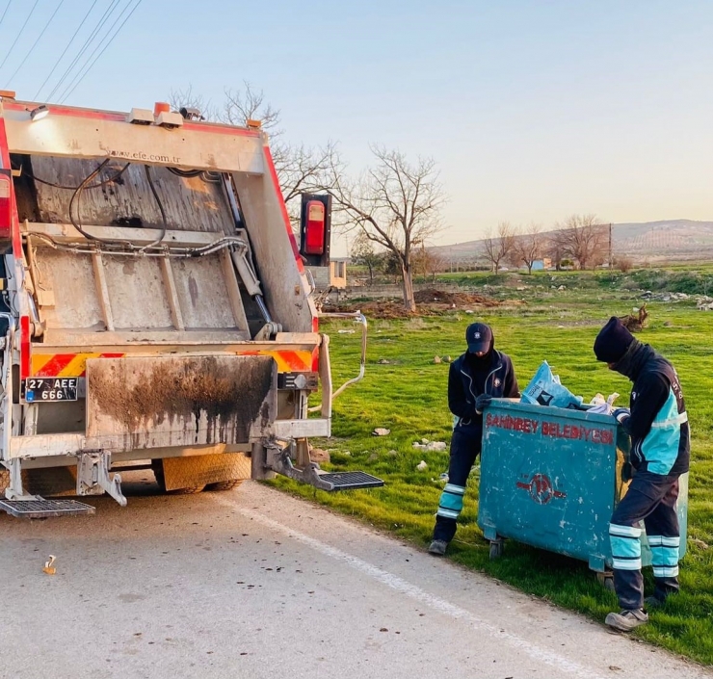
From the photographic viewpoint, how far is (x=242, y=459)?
700cm

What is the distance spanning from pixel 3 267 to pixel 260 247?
1979 mm

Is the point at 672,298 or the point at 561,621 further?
the point at 672,298

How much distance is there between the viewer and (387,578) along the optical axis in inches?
201

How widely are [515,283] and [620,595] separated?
155ft

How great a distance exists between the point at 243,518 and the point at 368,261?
49238 millimetres

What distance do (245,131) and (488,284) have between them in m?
46.7

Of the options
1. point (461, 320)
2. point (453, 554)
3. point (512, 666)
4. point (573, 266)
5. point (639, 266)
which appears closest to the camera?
point (512, 666)

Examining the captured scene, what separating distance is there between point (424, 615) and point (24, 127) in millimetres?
4110

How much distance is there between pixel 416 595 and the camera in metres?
4.81

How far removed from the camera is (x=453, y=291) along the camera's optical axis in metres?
45.2

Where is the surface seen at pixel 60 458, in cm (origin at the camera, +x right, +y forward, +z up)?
(-190, 555, -77)

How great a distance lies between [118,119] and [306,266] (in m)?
1.72

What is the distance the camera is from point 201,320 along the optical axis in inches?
261

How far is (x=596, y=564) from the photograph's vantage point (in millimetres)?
4824

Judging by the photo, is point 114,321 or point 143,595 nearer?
point 143,595

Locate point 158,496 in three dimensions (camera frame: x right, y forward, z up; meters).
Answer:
(-1.64, 7.13, -1.30)

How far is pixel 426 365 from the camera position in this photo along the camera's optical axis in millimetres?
15898

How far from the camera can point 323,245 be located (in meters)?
6.65

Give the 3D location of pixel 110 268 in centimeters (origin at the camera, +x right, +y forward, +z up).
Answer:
(-185, 649, 54)

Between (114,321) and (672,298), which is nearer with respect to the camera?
(114,321)

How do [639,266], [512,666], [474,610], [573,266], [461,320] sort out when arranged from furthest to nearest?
[573,266] → [639,266] → [461,320] → [474,610] → [512,666]

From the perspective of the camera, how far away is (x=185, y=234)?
682 cm
